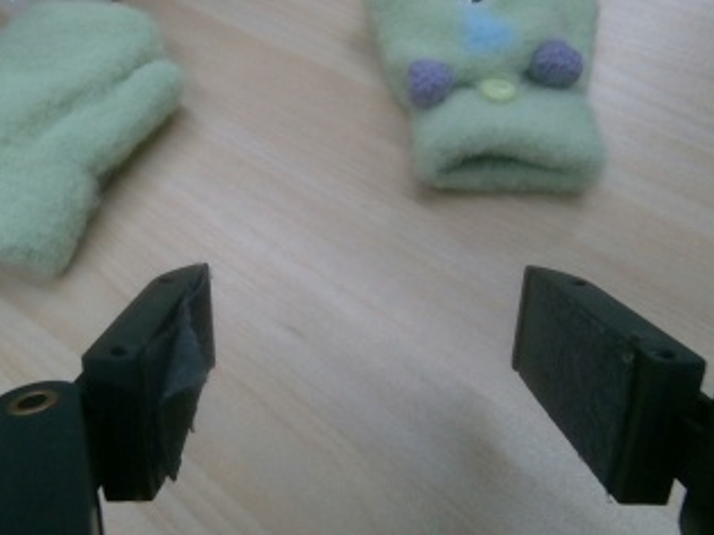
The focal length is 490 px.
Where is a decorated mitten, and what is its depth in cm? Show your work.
Position in the image: (483, 53)
Opposite edges: (393, 91), (583, 91)
Apparent size = 583 - 393 = 190 px
Real size ≈ 6.3 cm
Distance from the camera = focal length · real size / apparent size = 490 · 6.3 / 190 = 16.2 cm
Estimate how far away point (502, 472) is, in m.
0.119
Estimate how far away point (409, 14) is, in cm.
17.7
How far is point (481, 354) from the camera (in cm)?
13.4
